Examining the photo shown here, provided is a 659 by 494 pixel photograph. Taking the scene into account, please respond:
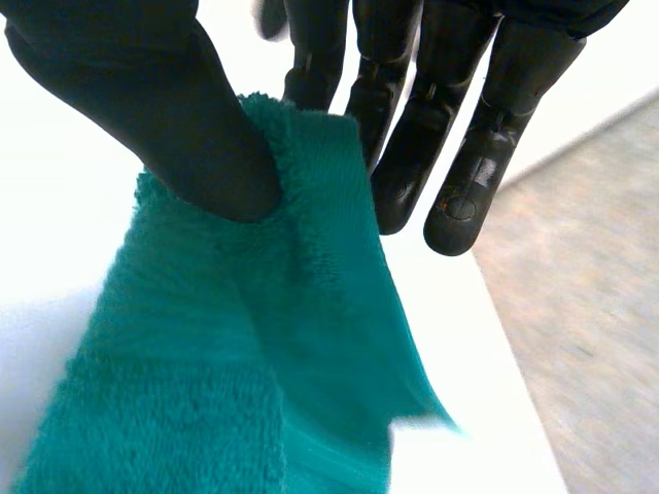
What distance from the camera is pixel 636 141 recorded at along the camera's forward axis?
26.54 inches

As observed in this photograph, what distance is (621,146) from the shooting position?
0.687 meters

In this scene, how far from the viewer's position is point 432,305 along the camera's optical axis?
1.621 ft

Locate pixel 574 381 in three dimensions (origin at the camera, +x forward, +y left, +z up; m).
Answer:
(0.573, -0.354, -0.196)

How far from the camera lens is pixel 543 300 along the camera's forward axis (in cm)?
65.6

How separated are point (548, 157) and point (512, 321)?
0.327 m

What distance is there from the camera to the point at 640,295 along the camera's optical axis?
565 mm

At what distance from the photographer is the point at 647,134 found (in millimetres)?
667

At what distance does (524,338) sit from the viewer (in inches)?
25.53

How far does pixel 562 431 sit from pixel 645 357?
0.479 ft

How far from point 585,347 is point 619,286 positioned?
10.3 cm

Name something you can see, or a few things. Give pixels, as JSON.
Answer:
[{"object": "towel", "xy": [227, 381]}]

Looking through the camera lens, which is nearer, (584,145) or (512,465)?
(512,465)

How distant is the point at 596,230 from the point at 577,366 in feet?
0.742

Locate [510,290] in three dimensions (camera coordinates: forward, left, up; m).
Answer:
(0.703, -0.321, -0.082)

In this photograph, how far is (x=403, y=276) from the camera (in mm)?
468

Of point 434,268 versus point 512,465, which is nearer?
point 512,465
